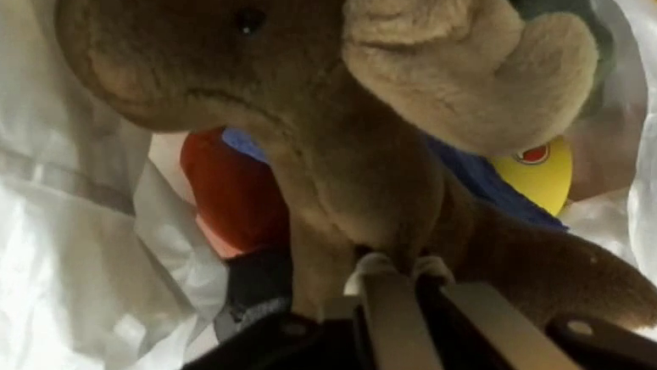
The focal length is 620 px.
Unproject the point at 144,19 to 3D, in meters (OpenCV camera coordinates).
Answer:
(-0.039, -0.035, 0.130)

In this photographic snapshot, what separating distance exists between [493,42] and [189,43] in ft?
0.207

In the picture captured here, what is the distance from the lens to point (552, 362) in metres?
0.105

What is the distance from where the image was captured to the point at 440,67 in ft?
0.421

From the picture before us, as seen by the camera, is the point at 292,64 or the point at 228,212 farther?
the point at 228,212

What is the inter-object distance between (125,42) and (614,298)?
0.446ft

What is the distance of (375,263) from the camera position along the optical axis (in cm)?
15.7

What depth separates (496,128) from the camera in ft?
0.438

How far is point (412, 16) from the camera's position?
12.4 centimetres

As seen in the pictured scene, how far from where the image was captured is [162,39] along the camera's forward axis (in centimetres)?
13.0

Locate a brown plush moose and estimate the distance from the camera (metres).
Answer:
[342, 136], 0.143 metres

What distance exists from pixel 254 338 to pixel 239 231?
12.7 centimetres

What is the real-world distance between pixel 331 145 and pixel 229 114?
0.024 m

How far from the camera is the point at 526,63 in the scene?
13.0 cm

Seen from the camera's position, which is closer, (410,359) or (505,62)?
(410,359)

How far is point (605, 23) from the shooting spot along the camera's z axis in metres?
0.265

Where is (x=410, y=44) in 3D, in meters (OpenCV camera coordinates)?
(0.016, -0.028, 0.127)

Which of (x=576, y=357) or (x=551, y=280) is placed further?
(x=551, y=280)
